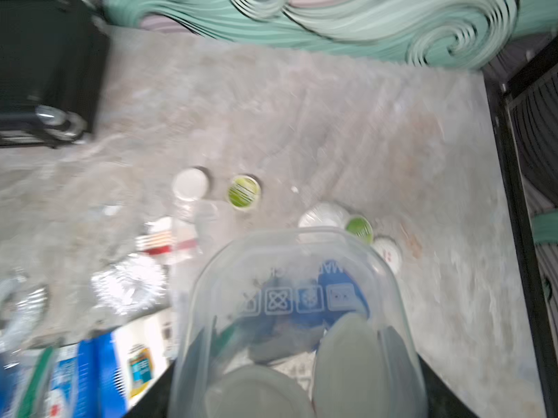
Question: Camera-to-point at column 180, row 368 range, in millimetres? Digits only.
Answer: 74

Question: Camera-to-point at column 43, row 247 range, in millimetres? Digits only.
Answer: 317

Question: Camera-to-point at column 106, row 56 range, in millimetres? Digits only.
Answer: 404

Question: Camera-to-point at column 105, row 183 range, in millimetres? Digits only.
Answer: 342

